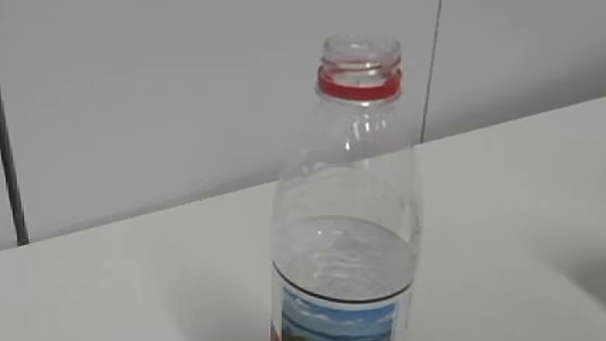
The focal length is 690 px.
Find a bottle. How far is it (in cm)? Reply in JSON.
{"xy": [344, 246], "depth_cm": 27.7}
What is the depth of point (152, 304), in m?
0.481
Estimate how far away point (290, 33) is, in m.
0.579
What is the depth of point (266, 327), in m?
0.455
